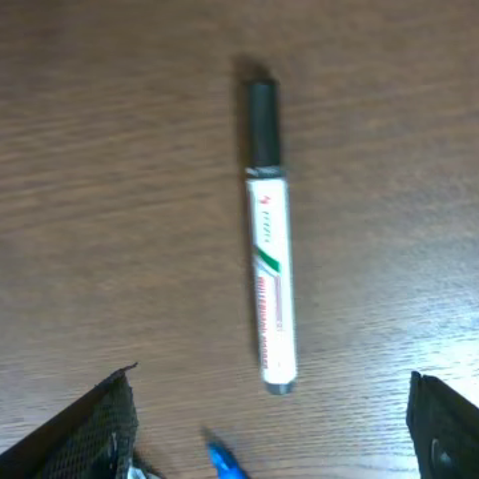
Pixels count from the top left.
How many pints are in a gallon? There are 8 pints in a gallon.
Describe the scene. A marker with a white barrel and a black cap lies on a brown wood-grain surface. Two dark gripper fingers show at the lower corners, and part of a blue object pokes in at the bottom edge. Light reflects off the surface at the lower right.
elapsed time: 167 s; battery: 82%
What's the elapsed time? 167 seconds
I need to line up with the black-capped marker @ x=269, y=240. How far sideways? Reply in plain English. Just about 3mm to the left.
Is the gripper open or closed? The gripper is open.
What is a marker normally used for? It is normally used for writing or drawing.
